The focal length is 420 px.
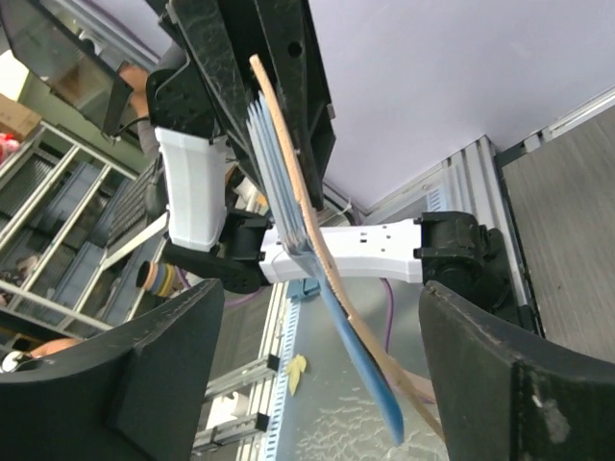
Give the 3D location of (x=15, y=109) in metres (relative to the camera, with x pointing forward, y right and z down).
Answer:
(3.594, -2.450, -1.015)

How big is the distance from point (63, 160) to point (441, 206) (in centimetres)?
401.9

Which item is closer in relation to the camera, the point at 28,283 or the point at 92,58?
the point at 92,58

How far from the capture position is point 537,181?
0.572 meters

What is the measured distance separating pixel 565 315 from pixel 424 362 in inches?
7.55

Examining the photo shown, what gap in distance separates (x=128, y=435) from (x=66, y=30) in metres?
0.597

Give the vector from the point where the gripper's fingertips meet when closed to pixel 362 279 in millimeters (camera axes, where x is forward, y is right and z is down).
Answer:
(616, 99, 72)

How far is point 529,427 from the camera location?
0.067m

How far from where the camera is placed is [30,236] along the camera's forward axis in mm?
3520

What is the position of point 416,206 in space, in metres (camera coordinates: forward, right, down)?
(0.758, 0.202, -0.045)

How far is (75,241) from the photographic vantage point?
12.026 feet

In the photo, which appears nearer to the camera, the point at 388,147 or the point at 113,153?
the point at 388,147

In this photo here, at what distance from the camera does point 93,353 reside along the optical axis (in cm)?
8.1

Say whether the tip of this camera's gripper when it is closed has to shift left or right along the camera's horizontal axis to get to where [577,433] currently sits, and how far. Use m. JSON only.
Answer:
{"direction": "right", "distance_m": 0.034}

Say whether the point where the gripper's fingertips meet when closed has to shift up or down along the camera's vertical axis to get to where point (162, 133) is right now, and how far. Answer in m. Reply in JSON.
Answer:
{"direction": "up", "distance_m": 0.105}

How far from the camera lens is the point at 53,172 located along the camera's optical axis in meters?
3.752

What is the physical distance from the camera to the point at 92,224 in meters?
3.830

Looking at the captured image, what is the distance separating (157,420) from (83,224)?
4.176 meters

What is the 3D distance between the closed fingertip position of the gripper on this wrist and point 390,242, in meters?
0.338

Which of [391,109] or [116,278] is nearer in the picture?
[391,109]

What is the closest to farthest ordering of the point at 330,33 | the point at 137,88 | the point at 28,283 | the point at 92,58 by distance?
the point at 92,58 < the point at 330,33 < the point at 137,88 < the point at 28,283

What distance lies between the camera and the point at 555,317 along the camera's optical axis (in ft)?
1.479

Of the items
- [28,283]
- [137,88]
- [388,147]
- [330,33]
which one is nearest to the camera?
[330,33]

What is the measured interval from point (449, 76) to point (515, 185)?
20.0 cm

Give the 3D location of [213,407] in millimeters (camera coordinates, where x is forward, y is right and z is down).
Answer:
(938, -210, 399)

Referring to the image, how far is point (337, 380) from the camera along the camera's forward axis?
0.673 meters

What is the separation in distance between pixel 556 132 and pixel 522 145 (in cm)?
5.4
